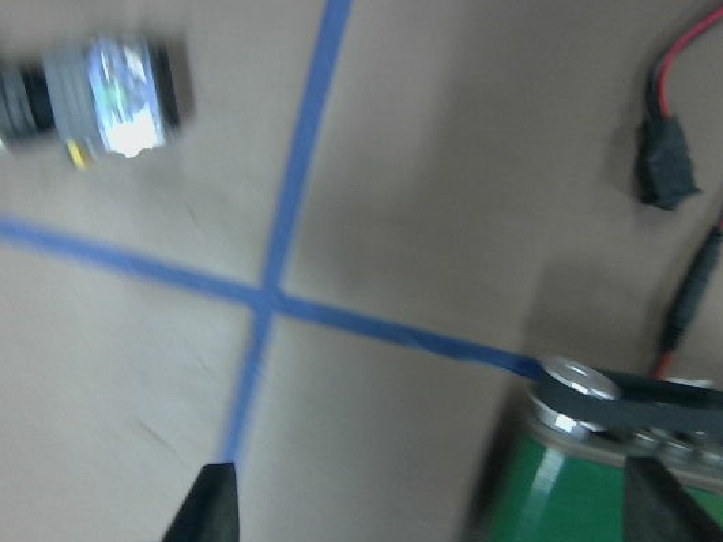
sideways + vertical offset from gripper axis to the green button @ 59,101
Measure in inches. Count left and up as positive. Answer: [5.1, 4.0]
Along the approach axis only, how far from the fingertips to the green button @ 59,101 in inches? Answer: 3.2
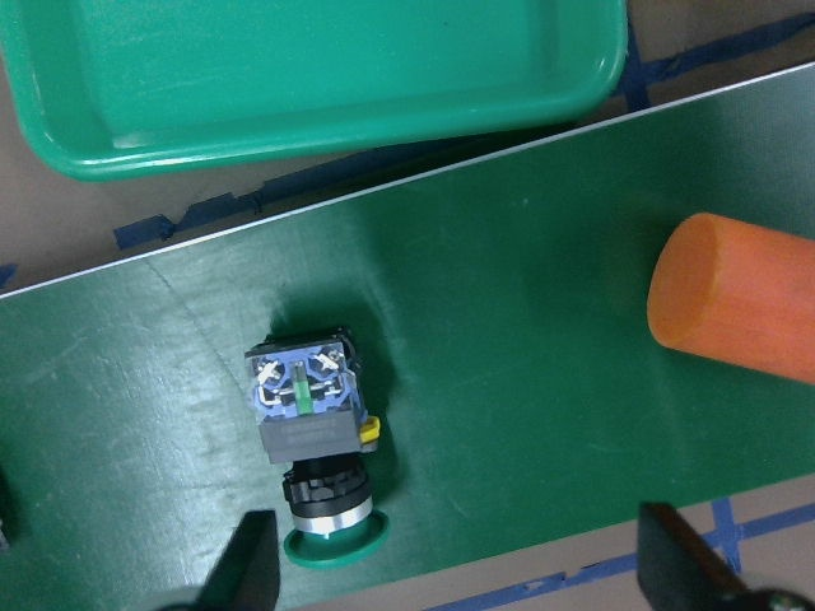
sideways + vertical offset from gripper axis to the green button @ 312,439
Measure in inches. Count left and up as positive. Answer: [1.8, 0.3]
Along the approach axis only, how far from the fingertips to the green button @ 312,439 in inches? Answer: 1.6
